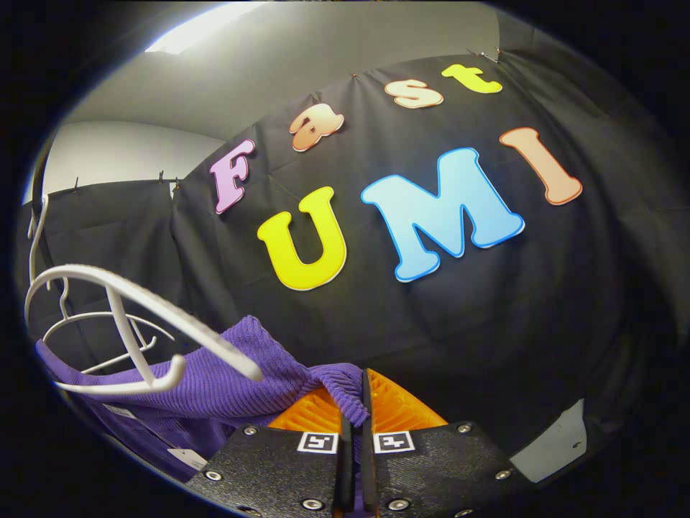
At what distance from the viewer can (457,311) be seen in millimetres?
439

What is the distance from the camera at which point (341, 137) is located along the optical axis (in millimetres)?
634

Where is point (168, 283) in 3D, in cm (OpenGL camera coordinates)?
(-80.9, -12.0, -82.1)

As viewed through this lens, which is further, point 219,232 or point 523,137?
point 219,232

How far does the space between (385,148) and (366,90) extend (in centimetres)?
35.5

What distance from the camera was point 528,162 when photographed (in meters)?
0.394

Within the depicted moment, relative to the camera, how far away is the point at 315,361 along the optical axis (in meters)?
0.554

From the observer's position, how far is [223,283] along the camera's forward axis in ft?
2.444

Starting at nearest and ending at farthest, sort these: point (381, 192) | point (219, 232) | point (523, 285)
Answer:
point (523, 285)
point (381, 192)
point (219, 232)

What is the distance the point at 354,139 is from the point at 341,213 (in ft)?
0.912

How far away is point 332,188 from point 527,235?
1.702ft

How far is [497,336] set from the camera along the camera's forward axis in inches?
15.70

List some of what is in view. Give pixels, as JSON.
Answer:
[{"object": "white hanger", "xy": [148, 301]}]

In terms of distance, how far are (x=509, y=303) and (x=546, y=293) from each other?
4.08 inches

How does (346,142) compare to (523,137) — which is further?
(346,142)

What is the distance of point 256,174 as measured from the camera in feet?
2.523

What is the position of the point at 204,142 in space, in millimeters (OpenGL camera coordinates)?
(-1568, 1451, -1882)

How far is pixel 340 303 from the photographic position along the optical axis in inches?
21.61
